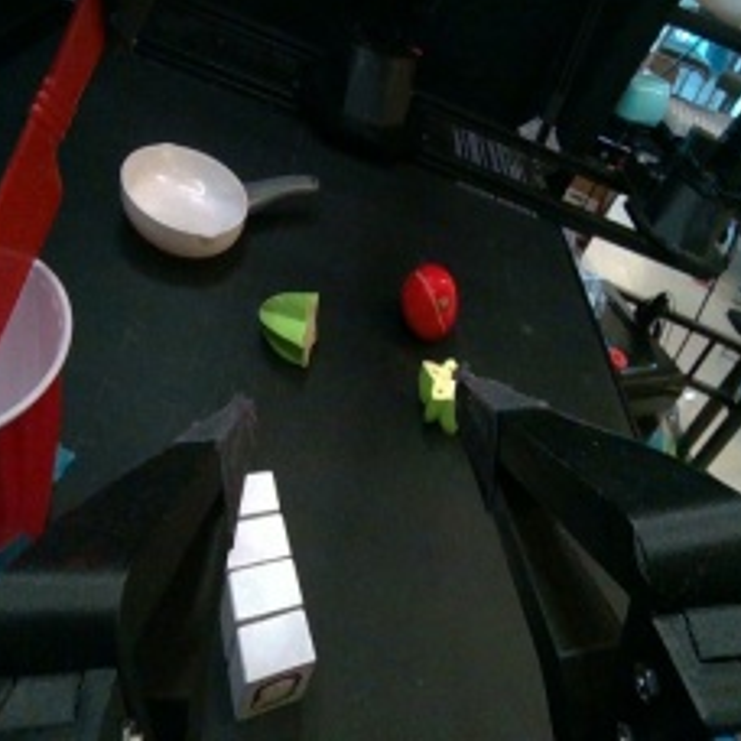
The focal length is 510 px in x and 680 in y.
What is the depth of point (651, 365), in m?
1.03
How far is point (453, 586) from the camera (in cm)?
36.6
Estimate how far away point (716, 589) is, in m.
0.07
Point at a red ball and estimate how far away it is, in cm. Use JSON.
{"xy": [430, 294], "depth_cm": 48.6}
